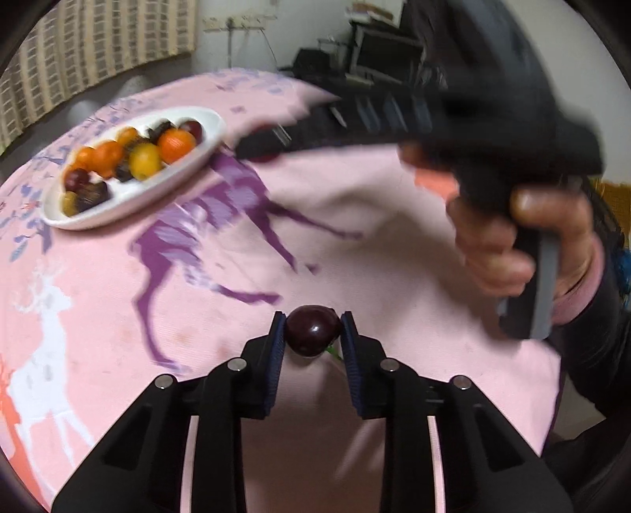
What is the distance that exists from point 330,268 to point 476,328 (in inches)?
4.72

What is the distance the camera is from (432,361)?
13.0 centimetres

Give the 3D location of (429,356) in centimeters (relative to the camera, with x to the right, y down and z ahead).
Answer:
(7.4, 6.1, 13.2)

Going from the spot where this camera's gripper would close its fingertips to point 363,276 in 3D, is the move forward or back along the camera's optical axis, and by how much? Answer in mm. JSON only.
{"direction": "forward", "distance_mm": 36}

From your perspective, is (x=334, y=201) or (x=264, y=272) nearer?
(x=264, y=272)

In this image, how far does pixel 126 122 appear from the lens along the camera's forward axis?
254 millimetres

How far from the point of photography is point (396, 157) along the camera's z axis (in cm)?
28.2

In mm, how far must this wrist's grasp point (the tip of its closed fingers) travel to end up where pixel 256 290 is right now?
46

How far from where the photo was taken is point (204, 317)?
0.452ft

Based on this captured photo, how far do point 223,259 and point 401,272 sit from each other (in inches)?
5.13

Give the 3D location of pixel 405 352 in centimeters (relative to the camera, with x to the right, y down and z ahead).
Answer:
(5.7, 5.7, 13.3)

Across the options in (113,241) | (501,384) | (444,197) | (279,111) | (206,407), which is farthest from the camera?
(279,111)

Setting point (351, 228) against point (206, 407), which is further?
point (351, 228)

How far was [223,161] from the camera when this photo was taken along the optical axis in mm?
237

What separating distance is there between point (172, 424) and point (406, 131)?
0.108m

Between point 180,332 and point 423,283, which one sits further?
point 423,283

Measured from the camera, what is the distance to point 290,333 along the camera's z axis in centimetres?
11.0

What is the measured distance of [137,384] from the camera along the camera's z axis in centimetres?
10.2

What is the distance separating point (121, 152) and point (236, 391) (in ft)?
0.952

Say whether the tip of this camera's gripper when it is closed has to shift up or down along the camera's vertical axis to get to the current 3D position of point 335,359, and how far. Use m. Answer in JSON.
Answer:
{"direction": "down", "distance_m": 0.021}

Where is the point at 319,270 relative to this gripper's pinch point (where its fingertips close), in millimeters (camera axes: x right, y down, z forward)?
(5, -27, 37)

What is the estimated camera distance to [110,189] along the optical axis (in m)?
0.192

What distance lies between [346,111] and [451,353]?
152mm

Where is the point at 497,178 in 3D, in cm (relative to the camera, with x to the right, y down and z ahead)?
(7.5, -3.3, 7.3)

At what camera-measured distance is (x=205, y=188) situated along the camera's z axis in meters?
0.207

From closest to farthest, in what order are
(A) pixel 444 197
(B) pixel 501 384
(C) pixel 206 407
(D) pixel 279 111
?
1. (C) pixel 206 407
2. (B) pixel 501 384
3. (A) pixel 444 197
4. (D) pixel 279 111

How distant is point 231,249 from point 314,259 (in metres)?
0.061
